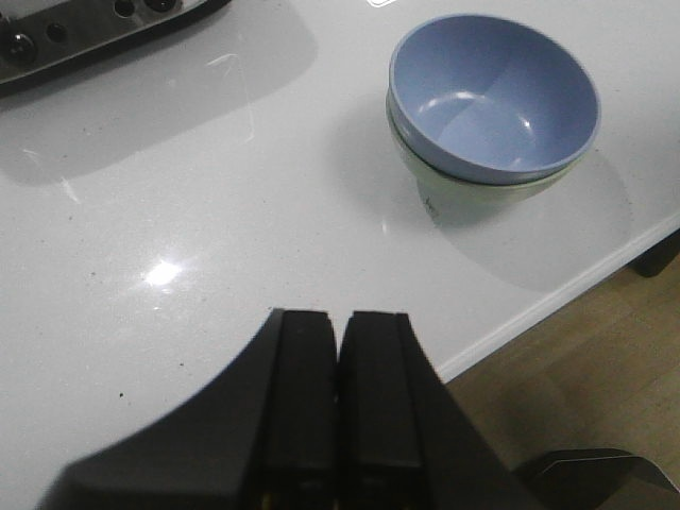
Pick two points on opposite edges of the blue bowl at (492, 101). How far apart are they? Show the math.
True size ≈ 13.1 cm
Opposite edges: (389, 90), (598, 111)
Size in the image = √((598 - 389)² + (111 - 90)²) = 210 px
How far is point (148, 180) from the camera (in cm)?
39.1
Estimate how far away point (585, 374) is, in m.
1.037
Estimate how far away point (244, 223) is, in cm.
36.8
